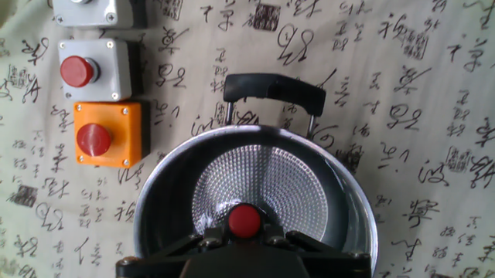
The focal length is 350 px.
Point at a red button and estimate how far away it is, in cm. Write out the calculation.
Position in the image: (93, 134)
Opposite edges: (76, 140), (110, 140)
Span in the image = 110 - 76 = 34 px
Physical span ~ 4.2 cm
Distance = focal length * physical span / span in the image = 350 * 4.2 / 34 = 43.2 cm
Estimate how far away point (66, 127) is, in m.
0.51
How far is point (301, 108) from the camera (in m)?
0.46
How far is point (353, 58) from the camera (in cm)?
43.6
